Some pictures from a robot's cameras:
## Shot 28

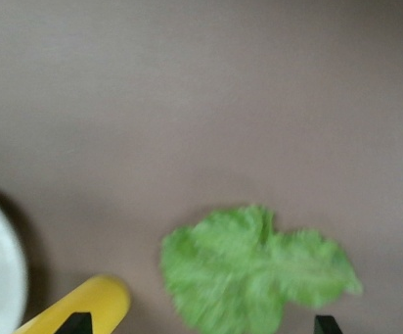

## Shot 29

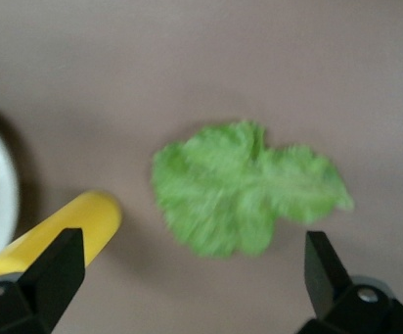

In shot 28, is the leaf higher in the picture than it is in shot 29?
no
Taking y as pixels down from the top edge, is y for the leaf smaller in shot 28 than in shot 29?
no
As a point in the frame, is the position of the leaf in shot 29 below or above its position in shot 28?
above
